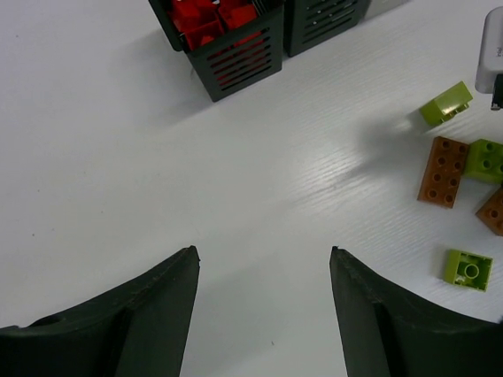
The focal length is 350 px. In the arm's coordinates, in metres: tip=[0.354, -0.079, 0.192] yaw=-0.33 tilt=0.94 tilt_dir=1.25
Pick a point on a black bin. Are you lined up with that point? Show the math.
Black bin: at (246, 55)
Spot straight below the gripper: (275, 245)
Gap right in the image ≈ -0.019 m
Gap up in the image ≈ 0.151 m
Image right, in the arm's axes = (cos(yaw), sin(yaw)) = (cos(-0.33), sin(-0.33)) = (0.946, -0.324)
Image up, in the arm's axes = (-sin(yaw), cos(yaw)) = (0.324, 0.946)
Move = gap right * image right + gap up * image up = -0.019 * (0.946, -0.324) + 0.151 * (0.324, 0.946) = (0.031, 0.149) m
Target = tip + move = (0.354, -0.079) + (0.031, 0.149) = (0.385, 0.070) m
Distance to move = sqrt(0.031^2 + 0.149^2) = 0.152 m
Lined up (within 0.02 m)? 0.152 >= 0.02, so no
